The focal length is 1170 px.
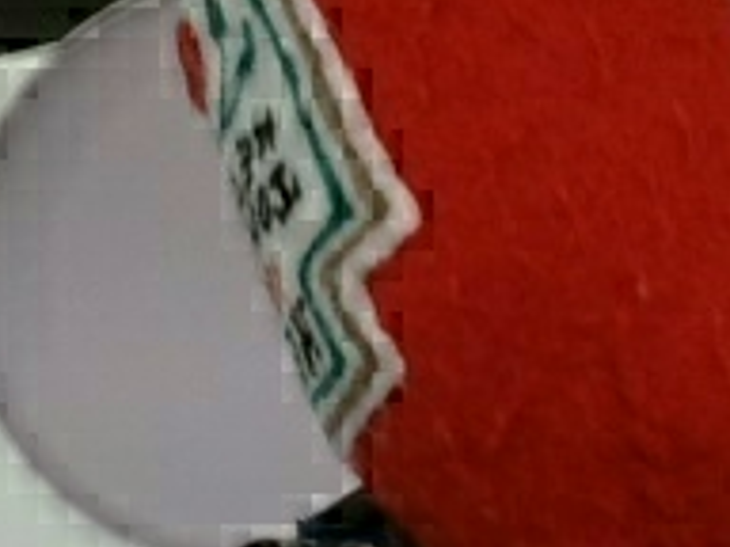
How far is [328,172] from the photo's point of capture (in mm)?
123

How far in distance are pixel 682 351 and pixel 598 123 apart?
0.081ft

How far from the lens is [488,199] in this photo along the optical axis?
0.118 metres

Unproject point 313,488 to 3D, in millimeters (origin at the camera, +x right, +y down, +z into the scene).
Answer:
(-22, 93, 505)

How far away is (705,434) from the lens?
0.391 feet

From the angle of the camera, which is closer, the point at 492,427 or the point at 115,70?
the point at 492,427

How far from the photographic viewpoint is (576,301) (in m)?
0.118

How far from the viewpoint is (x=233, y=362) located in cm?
50.9

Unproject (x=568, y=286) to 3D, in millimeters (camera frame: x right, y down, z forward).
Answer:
(21, 1, 118)

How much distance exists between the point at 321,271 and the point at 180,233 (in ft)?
1.279

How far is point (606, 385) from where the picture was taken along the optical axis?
119 millimetres

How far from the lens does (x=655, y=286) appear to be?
0.119m

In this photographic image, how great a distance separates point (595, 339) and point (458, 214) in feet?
0.062

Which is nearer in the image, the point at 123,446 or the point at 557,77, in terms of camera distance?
the point at 557,77

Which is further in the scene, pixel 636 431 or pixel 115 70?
pixel 115 70

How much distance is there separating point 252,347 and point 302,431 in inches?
1.67

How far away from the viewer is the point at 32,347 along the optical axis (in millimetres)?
507

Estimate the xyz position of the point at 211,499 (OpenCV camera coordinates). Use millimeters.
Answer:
(-67, 98, 506)

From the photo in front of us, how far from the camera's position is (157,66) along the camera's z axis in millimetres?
501

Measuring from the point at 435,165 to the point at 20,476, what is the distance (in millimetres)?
436

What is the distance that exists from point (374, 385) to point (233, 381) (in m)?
0.390
